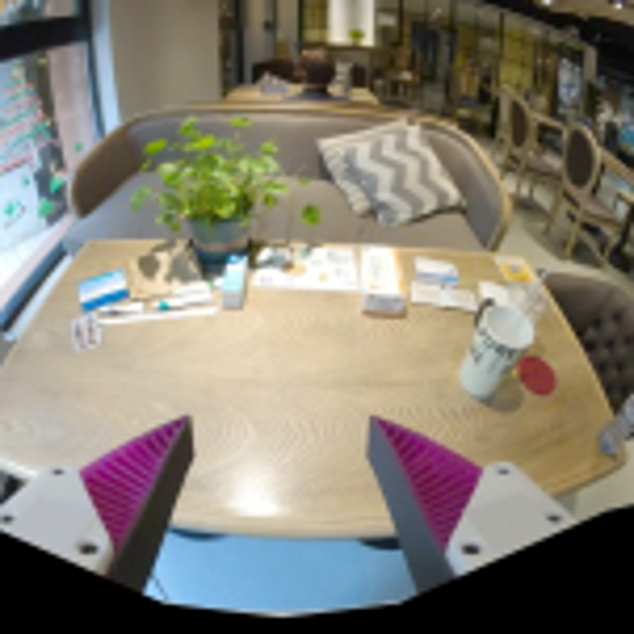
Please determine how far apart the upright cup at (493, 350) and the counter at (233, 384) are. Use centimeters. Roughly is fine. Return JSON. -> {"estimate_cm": 39}
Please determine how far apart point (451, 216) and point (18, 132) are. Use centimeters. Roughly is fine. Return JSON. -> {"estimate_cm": 186}
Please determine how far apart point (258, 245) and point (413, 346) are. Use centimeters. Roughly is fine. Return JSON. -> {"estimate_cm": 43}
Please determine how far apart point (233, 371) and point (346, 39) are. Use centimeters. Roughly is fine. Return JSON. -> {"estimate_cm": 519}
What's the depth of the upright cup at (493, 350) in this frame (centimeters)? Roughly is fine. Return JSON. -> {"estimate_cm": 49}
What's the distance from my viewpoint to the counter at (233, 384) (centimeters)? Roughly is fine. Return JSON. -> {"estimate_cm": 55}
